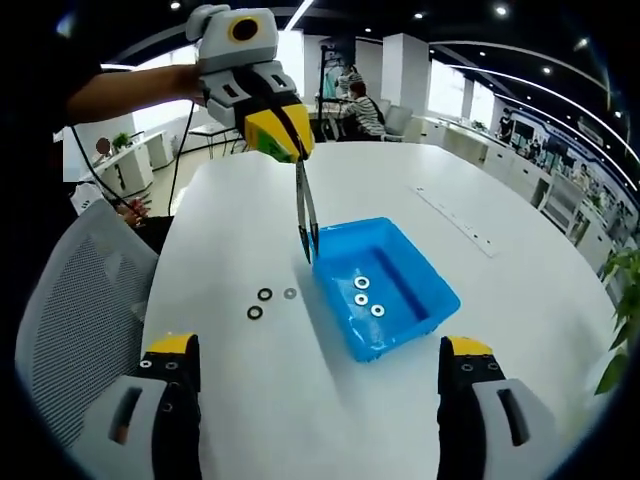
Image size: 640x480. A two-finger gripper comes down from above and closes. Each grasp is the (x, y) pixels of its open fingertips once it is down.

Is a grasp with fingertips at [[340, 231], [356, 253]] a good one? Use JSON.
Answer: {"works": true}

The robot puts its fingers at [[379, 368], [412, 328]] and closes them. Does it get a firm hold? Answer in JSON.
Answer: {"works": false, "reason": "finger_hits_object"}

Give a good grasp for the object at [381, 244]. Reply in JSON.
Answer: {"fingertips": [[296, 272], [338, 266]]}

